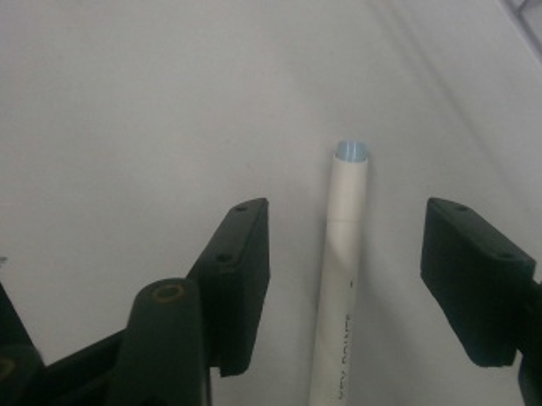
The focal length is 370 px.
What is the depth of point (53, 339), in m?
0.133
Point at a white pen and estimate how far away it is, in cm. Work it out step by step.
Position in the image: (342, 254)
Edge pixels: (322, 272), (355, 276)
Span in the image = sqrt((355 - 322)^2 + (276 - 272)^2) = 33 px
Real span ≈ 1.2 cm
Depth = focal length * real span / span in the image = 370 * 1.2 / 33 = 13.5 cm
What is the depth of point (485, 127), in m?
0.142
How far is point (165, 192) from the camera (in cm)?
13.9
